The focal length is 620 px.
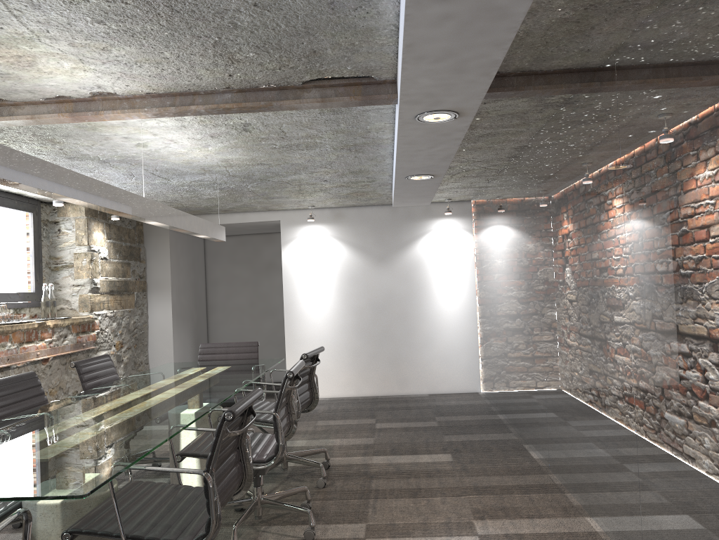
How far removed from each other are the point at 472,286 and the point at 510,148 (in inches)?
112

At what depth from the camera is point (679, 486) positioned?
7.12 ft

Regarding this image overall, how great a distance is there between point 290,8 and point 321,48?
1.21 feet

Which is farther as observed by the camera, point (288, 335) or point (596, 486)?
point (288, 335)

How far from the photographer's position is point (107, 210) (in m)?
2.87

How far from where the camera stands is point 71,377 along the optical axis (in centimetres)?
539

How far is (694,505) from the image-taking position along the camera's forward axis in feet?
6.77

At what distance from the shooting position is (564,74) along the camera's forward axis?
2.79 meters

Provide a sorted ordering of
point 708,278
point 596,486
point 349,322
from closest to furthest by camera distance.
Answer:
point 708,278 → point 596,486 → point 349,322

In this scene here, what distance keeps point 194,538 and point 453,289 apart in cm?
526

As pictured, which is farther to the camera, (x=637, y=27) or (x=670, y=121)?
(x=637, y=27)

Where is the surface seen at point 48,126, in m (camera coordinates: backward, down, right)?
(-3.32, -0.76, -1.65)

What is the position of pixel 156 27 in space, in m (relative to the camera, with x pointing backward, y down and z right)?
(-2.15, -0.84, -0.70)

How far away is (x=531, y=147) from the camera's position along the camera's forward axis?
13.4 feet

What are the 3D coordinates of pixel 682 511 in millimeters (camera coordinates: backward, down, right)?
(-2152, 834, 1117)

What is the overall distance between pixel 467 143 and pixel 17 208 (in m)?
3.84

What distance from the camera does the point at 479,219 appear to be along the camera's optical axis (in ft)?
21.3

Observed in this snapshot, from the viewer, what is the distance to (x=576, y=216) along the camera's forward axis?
319 cm

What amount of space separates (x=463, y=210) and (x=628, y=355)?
4558mm

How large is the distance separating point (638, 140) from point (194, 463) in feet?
9.99

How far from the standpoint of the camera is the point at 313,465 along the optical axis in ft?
12.8

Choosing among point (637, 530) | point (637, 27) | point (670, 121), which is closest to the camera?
point (670, 121)

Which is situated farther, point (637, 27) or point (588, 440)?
point (588, 440)
